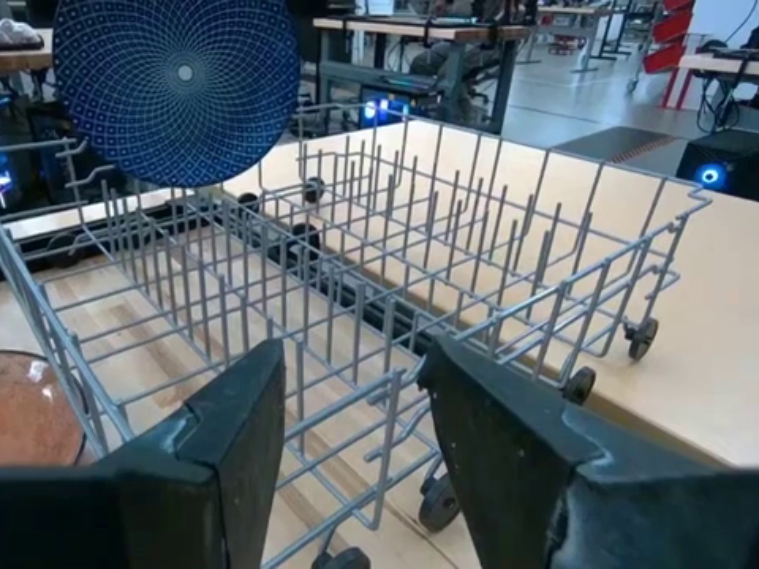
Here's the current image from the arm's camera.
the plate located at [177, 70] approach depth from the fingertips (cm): 41.1
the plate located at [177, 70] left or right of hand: left
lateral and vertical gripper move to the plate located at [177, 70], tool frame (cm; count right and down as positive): [-13.2, -7.2]
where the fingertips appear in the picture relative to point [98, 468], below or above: above
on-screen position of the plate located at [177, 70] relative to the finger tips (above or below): above
